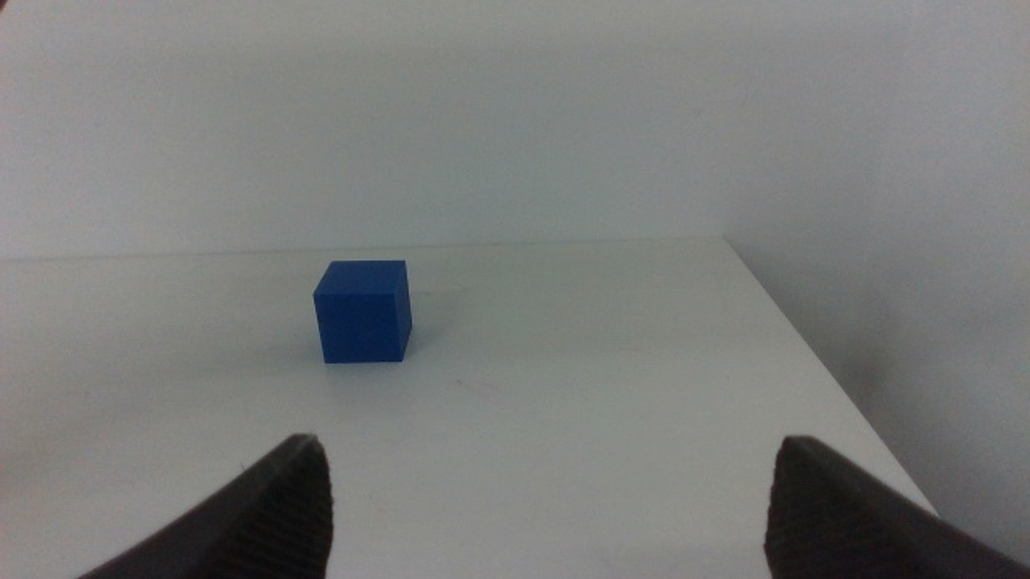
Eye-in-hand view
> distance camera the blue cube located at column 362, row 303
45.6cm.
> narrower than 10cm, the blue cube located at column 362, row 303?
Yes.
